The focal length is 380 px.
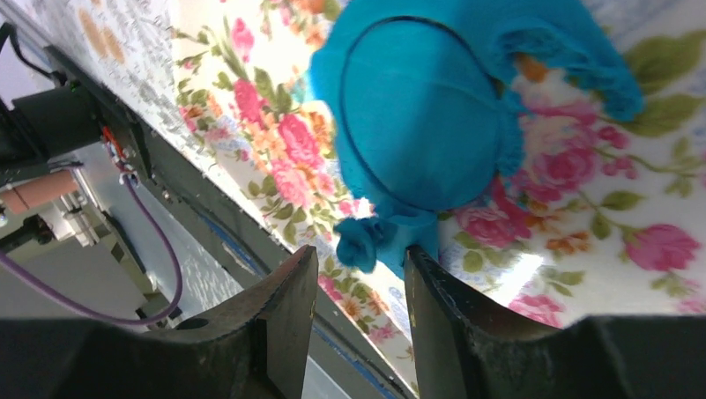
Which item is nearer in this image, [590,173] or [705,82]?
[705,82]

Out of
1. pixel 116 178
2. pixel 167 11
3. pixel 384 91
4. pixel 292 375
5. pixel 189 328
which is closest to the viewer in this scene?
pixel 189 328

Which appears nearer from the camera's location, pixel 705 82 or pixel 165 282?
pixel 705 82

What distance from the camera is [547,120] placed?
0.102 meters

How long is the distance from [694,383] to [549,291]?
0.108 meters

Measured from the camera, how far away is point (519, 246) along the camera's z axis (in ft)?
0.418

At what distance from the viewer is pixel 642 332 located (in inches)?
1.25

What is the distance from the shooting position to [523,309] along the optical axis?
0.458 feet

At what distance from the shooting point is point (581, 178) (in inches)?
4.04

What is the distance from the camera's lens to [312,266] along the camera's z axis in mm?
131

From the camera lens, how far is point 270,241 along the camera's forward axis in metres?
0.283

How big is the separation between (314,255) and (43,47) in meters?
0.543

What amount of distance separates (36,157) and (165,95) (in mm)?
186

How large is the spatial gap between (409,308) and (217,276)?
342 millimetres

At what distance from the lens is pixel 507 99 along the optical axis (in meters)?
0.104

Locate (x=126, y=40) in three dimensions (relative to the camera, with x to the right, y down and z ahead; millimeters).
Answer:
(-169, -119, 288)

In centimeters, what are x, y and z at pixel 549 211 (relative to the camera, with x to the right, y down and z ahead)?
(6.0, 0.4, 11.4)

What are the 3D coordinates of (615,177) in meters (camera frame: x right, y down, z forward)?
(0.068, -0.006, 0.097)

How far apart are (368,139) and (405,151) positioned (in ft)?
0.056

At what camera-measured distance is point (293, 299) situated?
97mm

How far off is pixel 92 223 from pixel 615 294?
1.516m

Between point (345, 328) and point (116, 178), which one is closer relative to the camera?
point (345, 328)

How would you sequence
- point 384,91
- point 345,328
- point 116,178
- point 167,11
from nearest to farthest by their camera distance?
point 384,91 < point 167,11 < point 345,328 < point 116,178
